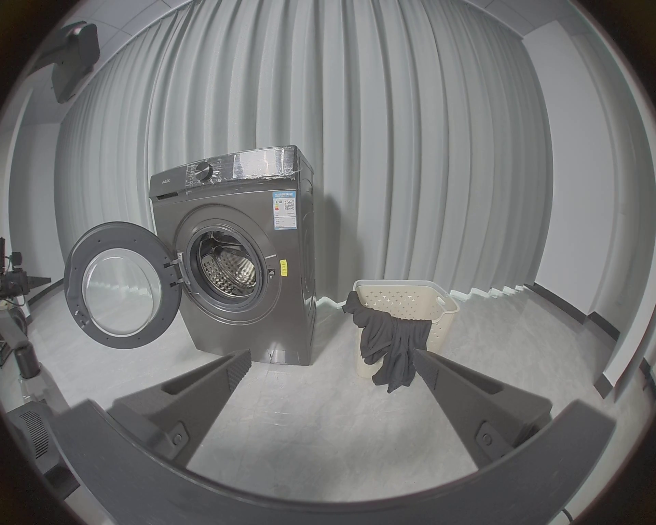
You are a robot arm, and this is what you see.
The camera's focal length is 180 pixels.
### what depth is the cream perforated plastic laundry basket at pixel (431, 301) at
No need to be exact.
730 mm

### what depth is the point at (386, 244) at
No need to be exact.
1113 mm

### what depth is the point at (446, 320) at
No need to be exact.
534 mm

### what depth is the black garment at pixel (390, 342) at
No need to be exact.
511 mm

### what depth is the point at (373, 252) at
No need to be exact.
1109 mm

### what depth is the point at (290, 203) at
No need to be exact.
486 mm

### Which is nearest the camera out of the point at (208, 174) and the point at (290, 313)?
The point at (208, 174)

